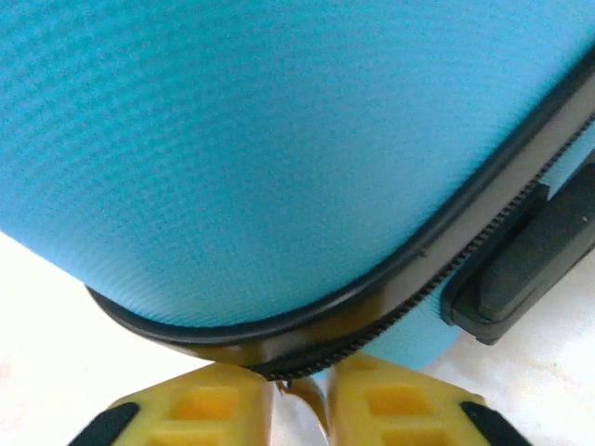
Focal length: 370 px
Estimate the distance between the camera and the spot at pixel (338,121). Reply in plain English.
Answer:
Measured from the camera, the spot at pixel (338,121) is 5.1 cm away.
Distance of the spot at pixel (254,334) from the lens? Reply in plain English.
Answer:
Looking through the camera, the spot at pixel (254,334) is about 6.8 cm away.
Judge whether the spot at pixel (236,153) lies more than 7.3 cm away from the camera. Answer yes or no.
Answer:
No.
Which lies at a shorter distance from the camera: the spot at pixel (591,184) or the spot at pixel (250,282)? Reply in plain English.
Answer:
Between the spot at pixel (591,184) and the spot at pixel (250,282), the lens is nearest to the spot at pixel (250,282).
Quick one: depth of the spot at pixel (284,268)? Reply in plain English.
Answer:
The spot at pixel (284,268) appears at a camera distance of 6.3 cm.
Depth reading at the spot at pixel (296,236)? Reply in plain English.
Answer:
The distance from the camera to the spot at pixel (296,236) comes out to 6.0 cm.
